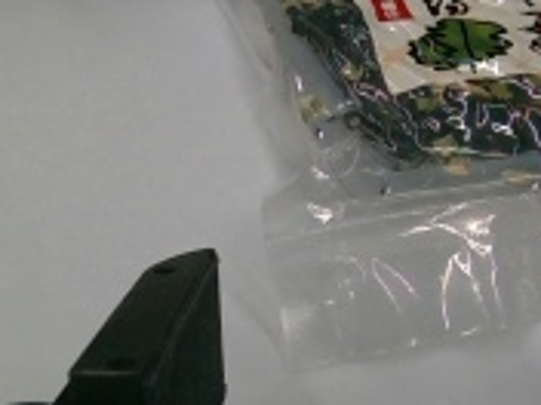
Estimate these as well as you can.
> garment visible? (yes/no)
no
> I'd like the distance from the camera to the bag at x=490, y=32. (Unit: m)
0.219
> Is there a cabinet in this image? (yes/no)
no
